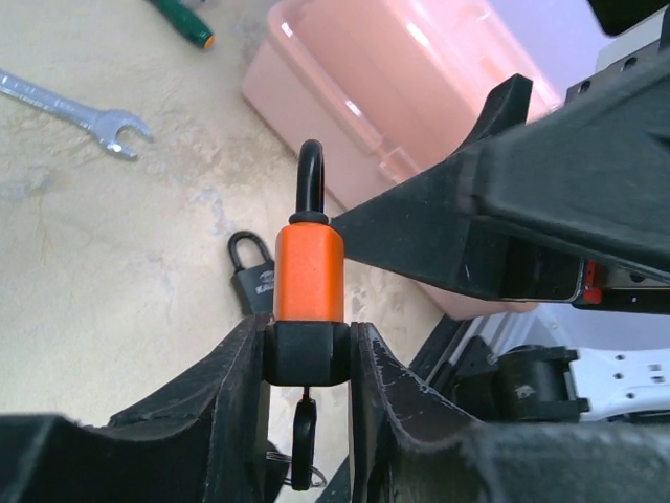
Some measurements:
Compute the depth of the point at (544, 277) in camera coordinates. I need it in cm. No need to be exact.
17

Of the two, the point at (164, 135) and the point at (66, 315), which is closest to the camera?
point at (66, 315)

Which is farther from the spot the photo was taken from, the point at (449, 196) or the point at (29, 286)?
point at (29, 286)

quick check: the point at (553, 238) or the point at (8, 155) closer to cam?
point at (553, 238)

